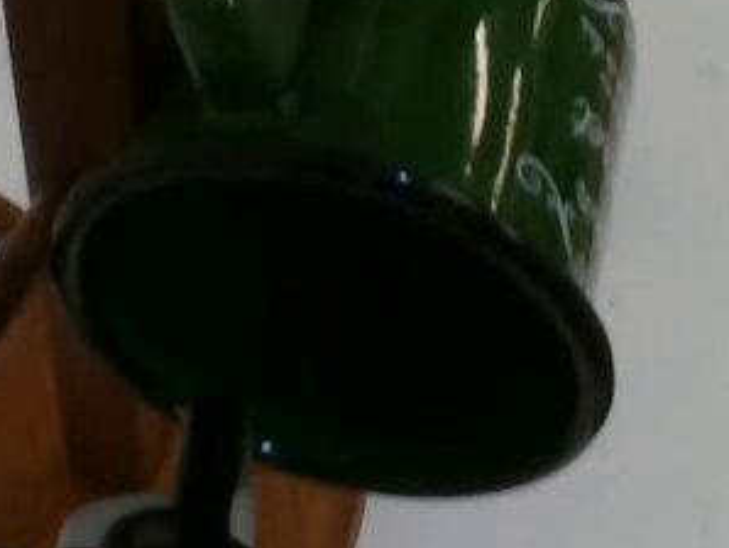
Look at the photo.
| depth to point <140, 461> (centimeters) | 40.8 |
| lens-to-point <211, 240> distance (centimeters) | 25.3 |
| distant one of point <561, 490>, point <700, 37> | point <700, 37> |
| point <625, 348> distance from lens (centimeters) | 50.2 |
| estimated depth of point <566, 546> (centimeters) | 46.8 |
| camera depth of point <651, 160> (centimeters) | 53.8 |
